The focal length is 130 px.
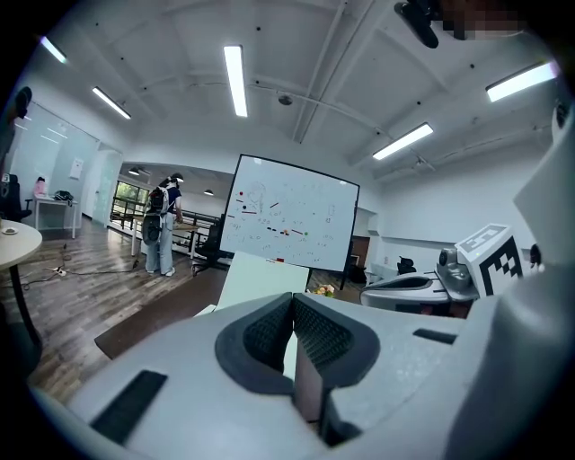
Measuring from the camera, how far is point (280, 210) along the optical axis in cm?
114.2

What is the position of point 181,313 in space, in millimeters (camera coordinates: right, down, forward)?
(-383, 309, 358)

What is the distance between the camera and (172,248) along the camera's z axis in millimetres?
2663

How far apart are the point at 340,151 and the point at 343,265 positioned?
10.586ft

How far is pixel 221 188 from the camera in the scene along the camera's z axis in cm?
385.2

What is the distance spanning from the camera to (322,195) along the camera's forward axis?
3.917 ft

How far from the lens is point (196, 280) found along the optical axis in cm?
61.8

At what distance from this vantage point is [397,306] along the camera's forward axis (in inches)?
4.29

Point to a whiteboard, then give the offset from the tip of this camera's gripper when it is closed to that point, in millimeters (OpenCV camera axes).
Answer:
(287, 225), offset (-23, -66, 1038)

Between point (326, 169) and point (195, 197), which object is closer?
point (326, 169)

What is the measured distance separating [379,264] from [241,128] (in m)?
4.76

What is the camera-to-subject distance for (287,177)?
1153 mm

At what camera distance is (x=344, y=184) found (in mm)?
1226

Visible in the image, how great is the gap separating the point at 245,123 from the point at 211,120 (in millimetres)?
935

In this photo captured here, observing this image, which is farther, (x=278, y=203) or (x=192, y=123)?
(x=192, y=123)

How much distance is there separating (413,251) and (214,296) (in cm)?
394.8

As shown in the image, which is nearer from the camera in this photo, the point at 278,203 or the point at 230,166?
the point at 278,203

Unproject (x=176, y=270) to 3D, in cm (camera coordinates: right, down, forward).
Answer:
(-196.2, 77.2, 189.0)
